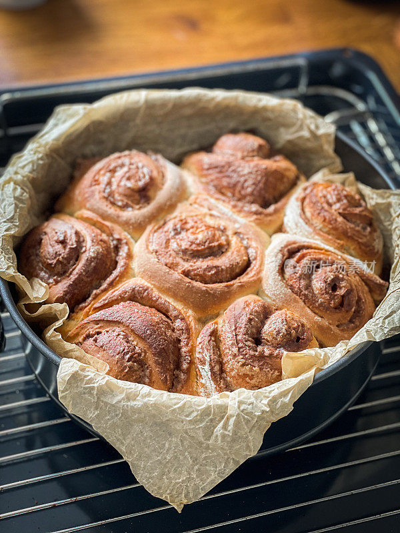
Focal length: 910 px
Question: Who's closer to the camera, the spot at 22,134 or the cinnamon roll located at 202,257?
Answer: cinnamon roll located at 202,257

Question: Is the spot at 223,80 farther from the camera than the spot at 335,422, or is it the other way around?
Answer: spot at 223,80

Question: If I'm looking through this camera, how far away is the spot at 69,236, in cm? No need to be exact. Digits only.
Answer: 59

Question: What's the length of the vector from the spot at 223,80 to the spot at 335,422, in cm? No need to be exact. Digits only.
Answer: 33

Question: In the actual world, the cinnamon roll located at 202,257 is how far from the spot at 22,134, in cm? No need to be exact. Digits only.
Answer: 25

